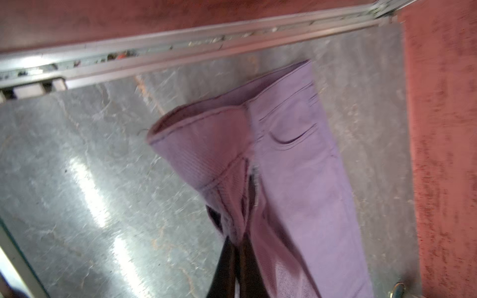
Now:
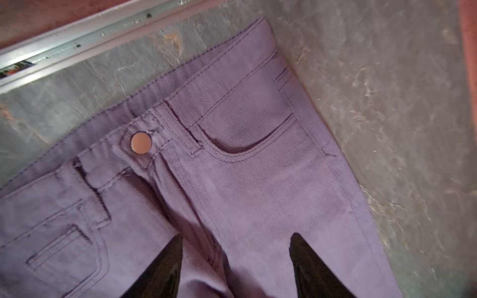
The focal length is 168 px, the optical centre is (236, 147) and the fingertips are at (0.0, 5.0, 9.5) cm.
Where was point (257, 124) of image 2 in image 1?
[295, 126]
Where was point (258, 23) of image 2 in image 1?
[308, 63]
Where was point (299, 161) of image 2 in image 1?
[316, 157]
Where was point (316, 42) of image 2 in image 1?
[332, 81]
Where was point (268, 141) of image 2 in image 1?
[300, 139]
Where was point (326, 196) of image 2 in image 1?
[329, 185]
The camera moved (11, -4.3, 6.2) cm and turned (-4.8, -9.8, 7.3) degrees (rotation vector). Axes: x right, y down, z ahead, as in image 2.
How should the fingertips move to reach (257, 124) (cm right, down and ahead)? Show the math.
In image 1: (295, 126)
Lens distortion: small
With the camera's turn undone = (295, 126) rotated by (4.8, 9.8, -7.3) degrees = (326, 99)
Disparity in x = 326 - 257 = 69 px
Pixels from centre = 326 - 236 = 90 px
Depth = (focal length × move right - pixels from centre × move ahead) / disparity = (168 × 11 - 90 × 6.2) / 69 = (1848 - 558) / 69 = 1290 / 69 = 18.7 cm
Right of the camera ≈ 2.2 cm
Down from the camera ≈ -2.5 cm
Offset = (right, down, depth) - fingertips = (2.2, -2.5, 18.7) - (0.0, 5.0, 9.5) = (2.2, -7.5, 9.2) cm
Between the fingers? no
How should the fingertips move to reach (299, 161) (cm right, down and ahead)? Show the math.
In image 1: (316, 157)
Lens distortion: small
With the camera's turn undone = (316, 157) rotated by (4.8, 9.8, -7.3) degrees = (355, 130)
Disparity in x = 355 - 299 = 56 px
Pixels from centre = 355 - 236 = 119 px
Depth = (focal length × move right - pixels from centre × move ahead) / disparity = (168 × 11 - 119 × 6.2) / 56 = (1848 - 737.8) / 56 = 1110.2 / 56 = 19.8 cm
Right of the camera ≈ 7.4 cm
Down from the camera ≈ 1.5 cm
Offset = (right, down, depth) - fingertips = (7.4, 1.5, 19.8) - (0.0, 5.0, 9.5) = (7.4, -3.5, 10.3) cm
Between the fingers? no
